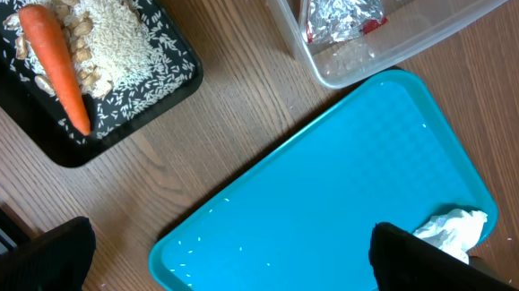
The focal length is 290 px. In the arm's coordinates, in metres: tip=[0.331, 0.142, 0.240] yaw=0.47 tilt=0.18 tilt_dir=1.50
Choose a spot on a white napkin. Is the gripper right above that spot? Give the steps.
White napkin: pixel (450, 232)
Where the gripper would land: (212, 94)
Gap right in the image ≈ 0.310 m
Gap up in the image ≈ -0.176 m
Image right, in the arm's axes = (cos(yaw), sin(yaw)) = (cos(0.47), sin(0.47)) = (0.892, 0.453)
Image up, in the arm's axes = (-sin(yaw), cos(yaw)) = (-0.453, 0.892)
Move = gap right × image right + gap up × image up = 0.310 × (0.892, 0.453) + (-0.176) × (-0.453, 0.892) = (0.356, -0.017) m
New position = tip + move = (0.331, 0.142) + (0.356, -0.017) = (0.687, 0.125) m
Distance to move = √(0.356² + (-0.017)²) = 0.356 m
Lined up (within 0.02 m)? 0.356 ≥ 0.02, so no
